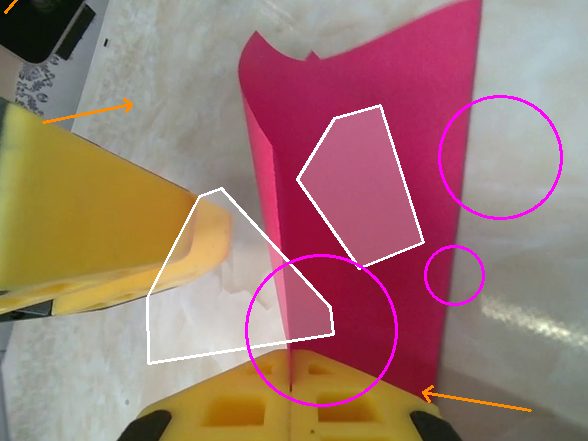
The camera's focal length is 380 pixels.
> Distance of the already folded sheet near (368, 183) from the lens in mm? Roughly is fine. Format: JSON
{"result_mm": 121}
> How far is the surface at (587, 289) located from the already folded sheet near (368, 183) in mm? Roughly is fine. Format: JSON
{"result_mm": 63}
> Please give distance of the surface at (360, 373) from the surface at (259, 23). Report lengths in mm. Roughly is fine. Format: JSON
{"result_mm": 188}
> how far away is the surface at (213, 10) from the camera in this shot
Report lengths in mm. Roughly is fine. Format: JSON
{"result_mm": 252}
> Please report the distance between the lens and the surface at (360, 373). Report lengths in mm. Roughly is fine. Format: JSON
{"result_mm": 76}
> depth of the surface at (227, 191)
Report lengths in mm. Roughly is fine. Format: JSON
{"result_mm": 187}
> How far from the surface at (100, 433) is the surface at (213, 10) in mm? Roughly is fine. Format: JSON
{"result_mm": 283}
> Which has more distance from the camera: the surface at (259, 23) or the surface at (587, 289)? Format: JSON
{"result": "surface at (259, 23)"}
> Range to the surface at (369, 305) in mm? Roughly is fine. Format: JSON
{"result_mm": 112}
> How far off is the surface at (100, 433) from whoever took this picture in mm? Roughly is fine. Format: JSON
{"result_mm": 235}
